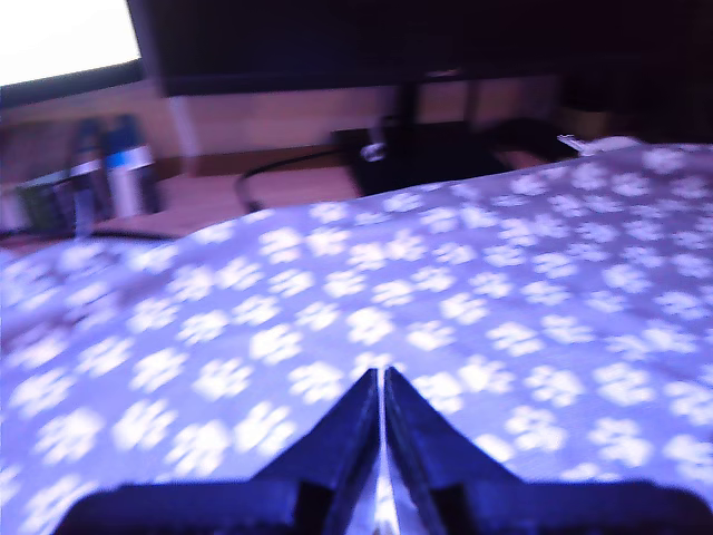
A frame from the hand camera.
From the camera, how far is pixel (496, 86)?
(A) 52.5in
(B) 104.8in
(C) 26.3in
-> C
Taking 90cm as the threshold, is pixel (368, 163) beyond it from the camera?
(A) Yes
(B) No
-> B
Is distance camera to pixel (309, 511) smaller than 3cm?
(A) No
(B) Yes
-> A
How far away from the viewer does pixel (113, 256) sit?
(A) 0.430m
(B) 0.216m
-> A
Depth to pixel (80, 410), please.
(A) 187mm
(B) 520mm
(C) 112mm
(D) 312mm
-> D
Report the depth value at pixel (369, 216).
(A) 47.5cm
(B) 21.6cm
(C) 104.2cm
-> A
